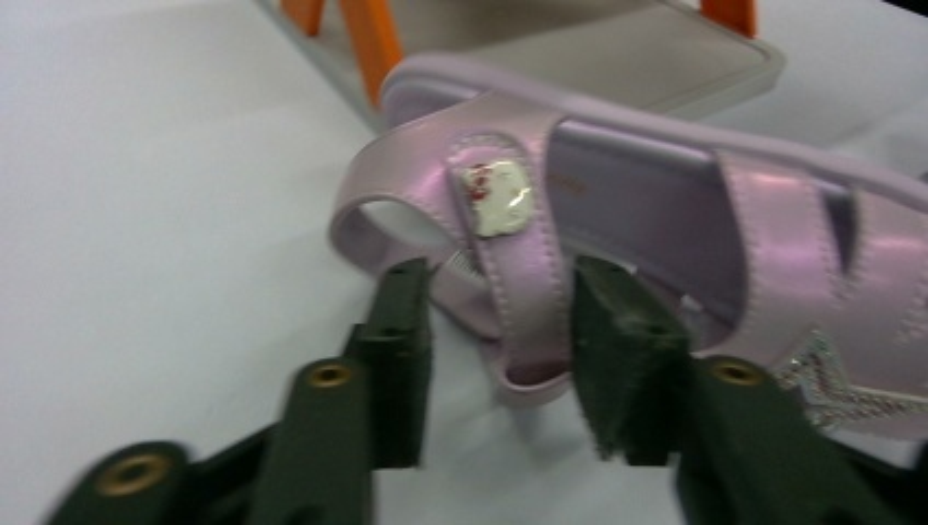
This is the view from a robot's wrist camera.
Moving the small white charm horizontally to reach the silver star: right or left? Right
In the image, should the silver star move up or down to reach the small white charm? Up
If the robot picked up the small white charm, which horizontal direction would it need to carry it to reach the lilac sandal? Right
